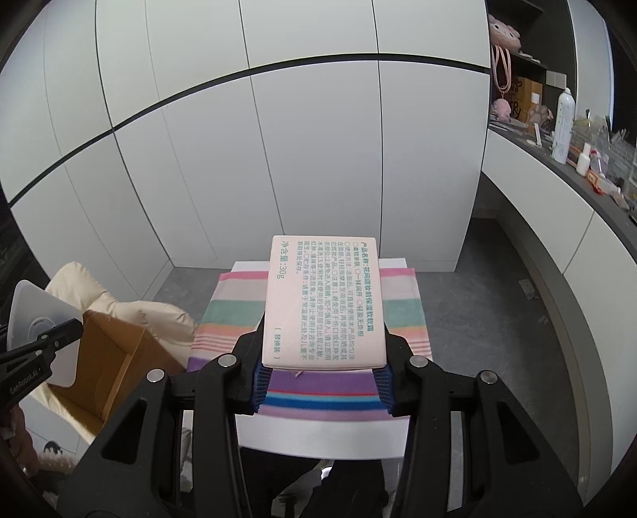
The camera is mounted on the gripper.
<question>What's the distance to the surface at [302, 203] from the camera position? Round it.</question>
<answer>42 inches.</answer>
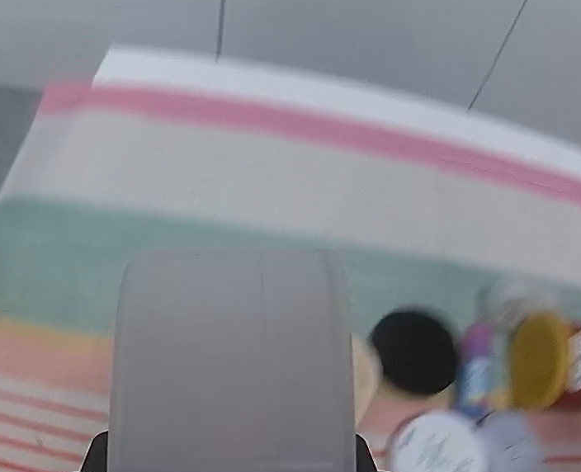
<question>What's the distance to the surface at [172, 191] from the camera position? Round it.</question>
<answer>13 inches.</answer>
